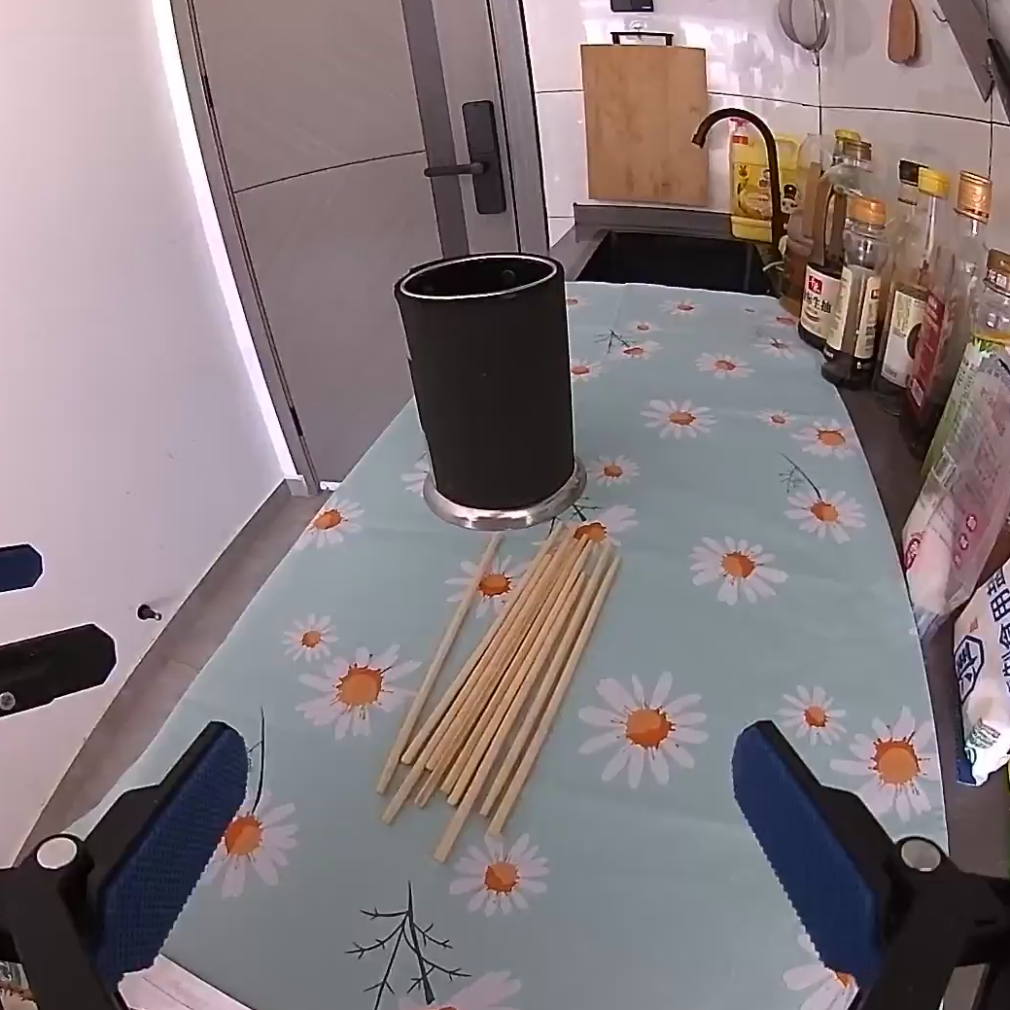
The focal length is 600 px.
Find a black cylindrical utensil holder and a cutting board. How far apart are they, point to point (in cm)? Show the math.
Black cylindrical utensil holder: pixel (483, 321), depth ≈ 31.7 cm
Cutting board: pixel (645, 96), depth ≈ 89.2 cm
Difference across the image ≈ 86.4 cm
Depth difference = 89.2 − 31.7 = 57.5 cm
Total distance = √(difference across the image² + depth difference²) = √(86.4² + 57.5²) = 103.8 cm
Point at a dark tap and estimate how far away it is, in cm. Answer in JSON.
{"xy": [726, 114], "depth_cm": 75.5}
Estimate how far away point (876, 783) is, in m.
0.235
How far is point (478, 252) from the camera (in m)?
1.299
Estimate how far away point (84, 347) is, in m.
1.144
